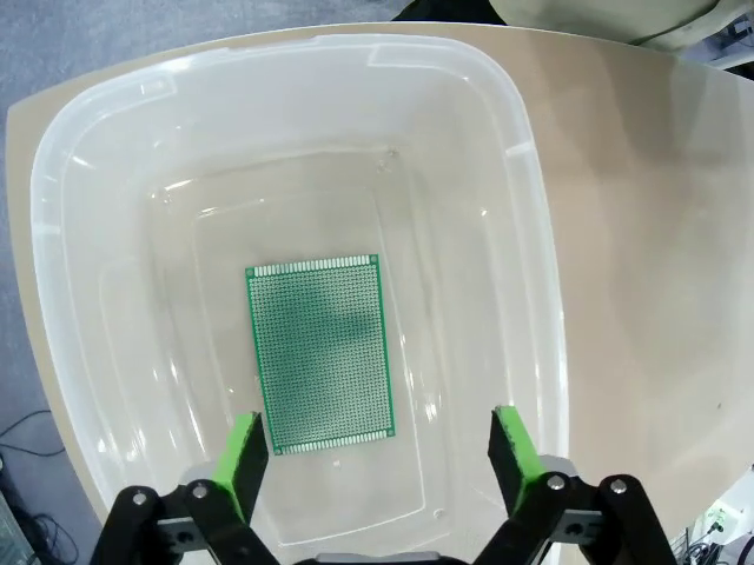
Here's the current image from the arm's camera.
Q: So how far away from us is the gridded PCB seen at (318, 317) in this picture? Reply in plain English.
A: The range from the camera to the gridded PCB seen at (318, 317) is 25.0 centimeters.
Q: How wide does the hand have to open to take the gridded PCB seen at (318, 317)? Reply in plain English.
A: The physical width of the gridded PCB seen at (318, 317) comes out to 7.8 centimeters.
